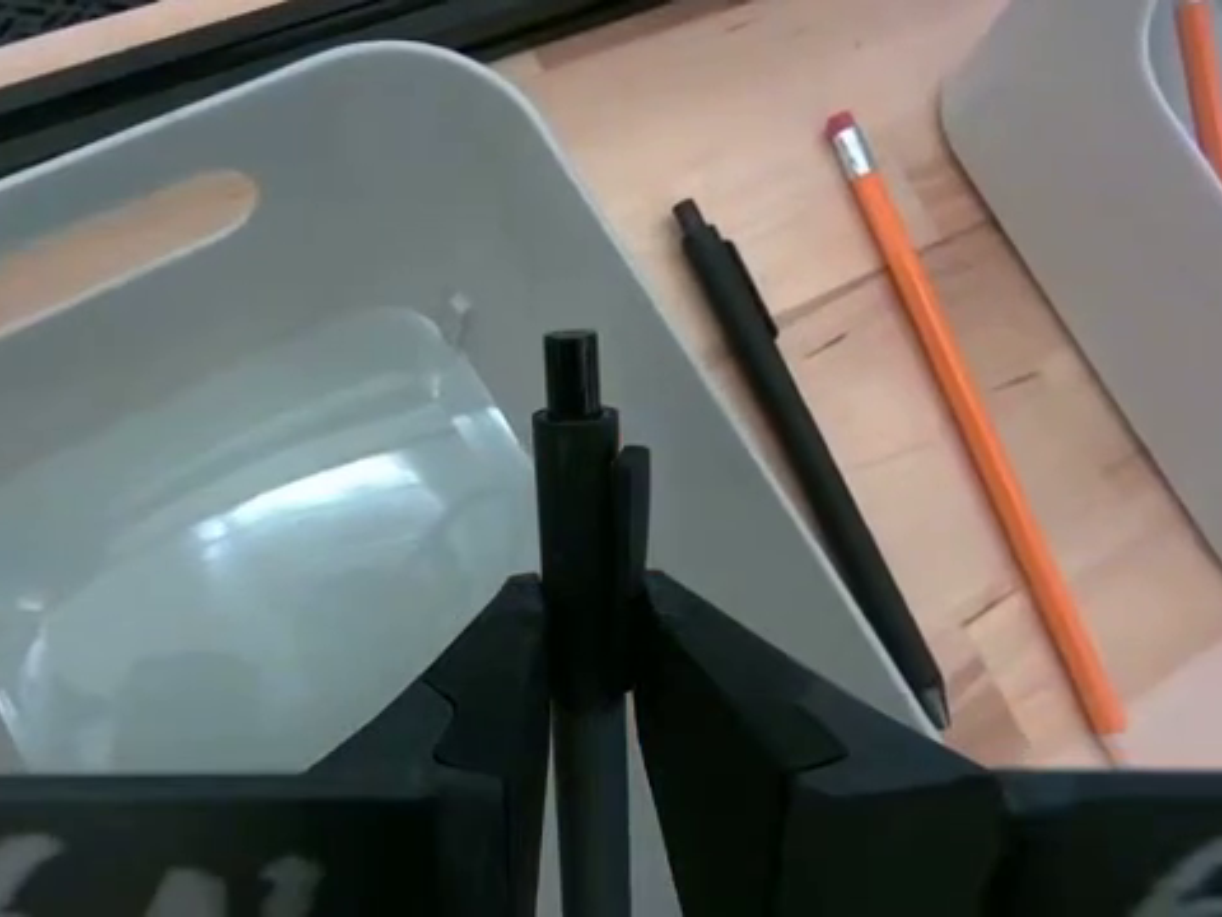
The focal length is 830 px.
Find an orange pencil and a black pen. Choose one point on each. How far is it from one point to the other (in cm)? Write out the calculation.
Orange pencil: at (1052, 599), depth ≈ 20.9 cm
Black pen: at (709, 250), depth ≈ 21.1 cm
Offset across the image ≈ 12.5 cm
Depth offset = 21.1 − 20.9 = 0.2 cm
Total distance = √(offset across the image² + depth offset²) = √(12.5² + 0.2²) = 12.5 cm
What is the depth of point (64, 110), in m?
0.183
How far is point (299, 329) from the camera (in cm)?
19.4
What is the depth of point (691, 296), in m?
0.214
